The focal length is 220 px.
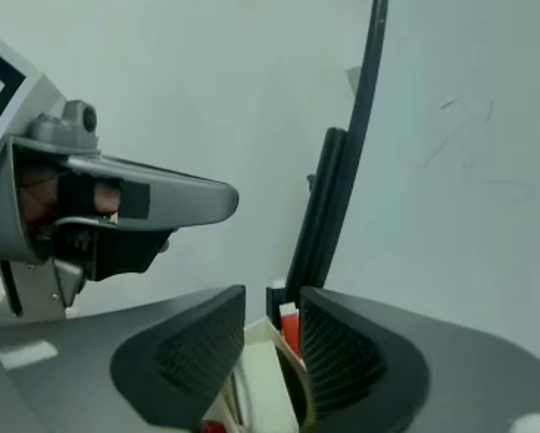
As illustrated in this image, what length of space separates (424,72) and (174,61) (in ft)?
2.440

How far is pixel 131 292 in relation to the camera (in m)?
0.729

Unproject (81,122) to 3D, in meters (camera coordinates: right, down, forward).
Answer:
(-0.130, -0.059, 0.118)

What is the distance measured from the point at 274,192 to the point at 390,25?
2.382ft

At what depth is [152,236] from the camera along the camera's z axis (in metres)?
0.153

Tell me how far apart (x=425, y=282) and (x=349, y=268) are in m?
0.064

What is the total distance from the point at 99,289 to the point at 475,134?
97.5 centimetres

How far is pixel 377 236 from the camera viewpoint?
157 mm

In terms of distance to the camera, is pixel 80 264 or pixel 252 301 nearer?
pixel 80 264

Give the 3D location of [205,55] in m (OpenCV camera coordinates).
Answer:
(-0.226, -0.532, 0.614)

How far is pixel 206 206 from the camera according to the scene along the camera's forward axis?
0.141 m

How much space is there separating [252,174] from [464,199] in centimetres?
73.4

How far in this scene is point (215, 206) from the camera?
0.145m

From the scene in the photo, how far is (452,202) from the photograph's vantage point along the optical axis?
0.365ft

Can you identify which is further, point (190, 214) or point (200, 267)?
point (200, 267)

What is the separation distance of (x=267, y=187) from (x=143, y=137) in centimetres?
46.5

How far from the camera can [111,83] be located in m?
0.531

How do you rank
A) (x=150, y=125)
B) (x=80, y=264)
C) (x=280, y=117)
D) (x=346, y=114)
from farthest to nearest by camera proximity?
(x=346, y=114), (x=280, y=117), (x=150, y=125), (x=80, y=264)

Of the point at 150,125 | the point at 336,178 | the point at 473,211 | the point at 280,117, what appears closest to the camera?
the point at 473,211

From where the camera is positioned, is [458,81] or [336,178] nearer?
[458,81]

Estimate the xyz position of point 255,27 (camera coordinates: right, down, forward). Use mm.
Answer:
(-63, -688, 640)

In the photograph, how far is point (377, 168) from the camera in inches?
6.27

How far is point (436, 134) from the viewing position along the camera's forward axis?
11.8cm
